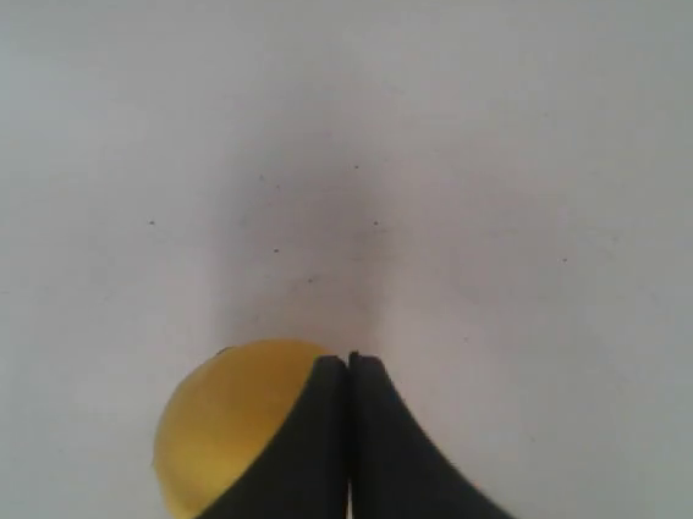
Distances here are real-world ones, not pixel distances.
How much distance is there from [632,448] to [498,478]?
0.130ft

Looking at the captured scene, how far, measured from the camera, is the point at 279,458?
81mm

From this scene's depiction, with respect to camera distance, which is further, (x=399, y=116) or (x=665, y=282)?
(x=399, y=116)

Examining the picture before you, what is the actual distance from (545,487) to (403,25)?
6.66 inches

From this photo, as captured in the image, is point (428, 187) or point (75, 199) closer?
point (428, 187)

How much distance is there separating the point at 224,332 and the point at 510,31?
15.2cm

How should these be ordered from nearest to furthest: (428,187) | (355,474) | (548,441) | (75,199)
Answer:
(355,474), (548,441), (428,187), (75,199)

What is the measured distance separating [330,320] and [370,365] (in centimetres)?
10.0

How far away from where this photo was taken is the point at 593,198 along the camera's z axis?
0.652 ft

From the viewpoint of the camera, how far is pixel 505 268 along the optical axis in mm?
201

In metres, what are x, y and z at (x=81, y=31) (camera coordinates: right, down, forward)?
(-0.120, -0.104, 0.271)

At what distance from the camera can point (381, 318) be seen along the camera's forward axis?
207mm

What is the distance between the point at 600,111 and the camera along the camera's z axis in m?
0.20

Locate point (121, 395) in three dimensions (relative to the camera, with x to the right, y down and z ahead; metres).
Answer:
(-0.083, 0.050, 0.224)

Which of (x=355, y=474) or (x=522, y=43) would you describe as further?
(x=522, y=43)

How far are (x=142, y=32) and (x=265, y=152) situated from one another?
0.09m

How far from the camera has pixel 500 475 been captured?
0.616 ft

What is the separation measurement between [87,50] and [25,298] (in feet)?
0.37

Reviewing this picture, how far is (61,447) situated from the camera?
22.5cm

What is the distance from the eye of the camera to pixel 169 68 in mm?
252

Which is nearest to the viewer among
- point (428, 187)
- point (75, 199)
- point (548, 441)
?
point (548, 441)

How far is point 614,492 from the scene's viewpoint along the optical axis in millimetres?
180

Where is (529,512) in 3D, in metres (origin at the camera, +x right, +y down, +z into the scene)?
(0.054, 0.075, 0.184)
